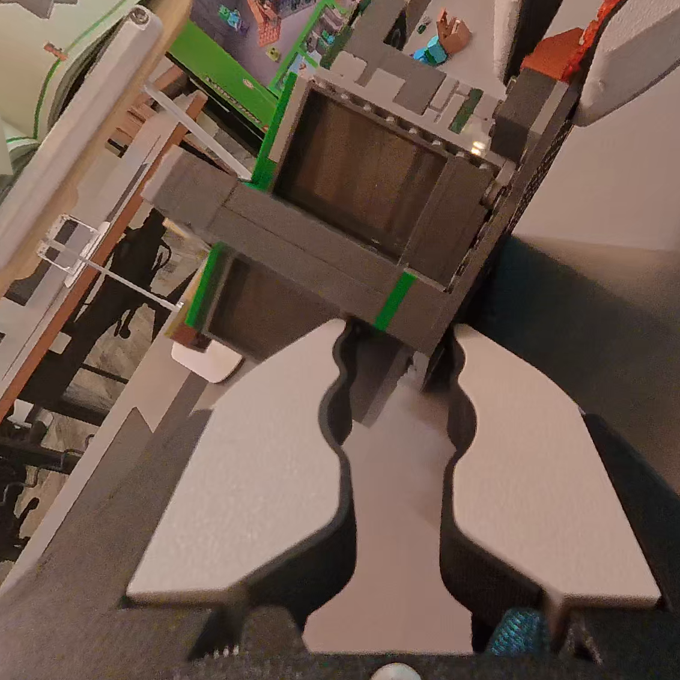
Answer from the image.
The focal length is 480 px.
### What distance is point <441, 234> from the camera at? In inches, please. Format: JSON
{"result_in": 5.2}

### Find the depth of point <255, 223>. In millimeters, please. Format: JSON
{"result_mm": 129}

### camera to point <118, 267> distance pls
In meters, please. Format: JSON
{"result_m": 1.739}

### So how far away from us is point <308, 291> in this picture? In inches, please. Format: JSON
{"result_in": 4.9}

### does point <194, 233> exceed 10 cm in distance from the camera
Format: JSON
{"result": true}

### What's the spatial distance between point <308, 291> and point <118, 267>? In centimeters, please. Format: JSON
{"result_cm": 177.5}

